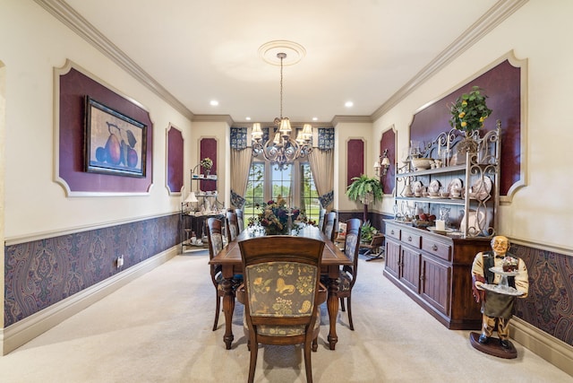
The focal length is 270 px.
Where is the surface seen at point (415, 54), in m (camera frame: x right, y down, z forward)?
(1.62, -1.72, 3.39)

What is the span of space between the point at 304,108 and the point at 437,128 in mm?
2750

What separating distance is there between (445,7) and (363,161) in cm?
396

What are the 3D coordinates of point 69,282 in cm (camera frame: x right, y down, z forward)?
(-220, 92, 273)

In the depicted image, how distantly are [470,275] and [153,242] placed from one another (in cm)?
439

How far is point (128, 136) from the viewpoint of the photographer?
12.3 ft

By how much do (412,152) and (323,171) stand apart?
273cm

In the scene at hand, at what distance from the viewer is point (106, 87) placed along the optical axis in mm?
3279

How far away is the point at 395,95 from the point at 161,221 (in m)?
4.71

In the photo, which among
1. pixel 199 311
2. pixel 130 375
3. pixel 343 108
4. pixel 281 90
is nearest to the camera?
pixel 130 375

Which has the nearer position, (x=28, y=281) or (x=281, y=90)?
(x=28, y=281)

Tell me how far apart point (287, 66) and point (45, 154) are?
292cm

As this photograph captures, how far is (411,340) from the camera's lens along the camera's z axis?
235cm

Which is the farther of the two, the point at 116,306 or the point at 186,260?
the point at 186,260

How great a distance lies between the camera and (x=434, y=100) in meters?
3.70

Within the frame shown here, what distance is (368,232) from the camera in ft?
17.9

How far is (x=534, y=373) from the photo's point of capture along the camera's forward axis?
191 centimetres

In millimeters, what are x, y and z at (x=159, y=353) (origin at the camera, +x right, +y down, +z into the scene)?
(-997, 1276, 2125)

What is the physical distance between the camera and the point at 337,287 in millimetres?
2186

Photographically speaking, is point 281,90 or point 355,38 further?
point 281,90

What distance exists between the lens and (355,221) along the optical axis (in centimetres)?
271

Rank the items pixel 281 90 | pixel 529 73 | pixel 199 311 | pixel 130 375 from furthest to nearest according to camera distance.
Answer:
pixel 281 90, pixel 199 311, pixel 529 73, pixel 130 375

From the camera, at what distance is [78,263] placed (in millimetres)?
2857
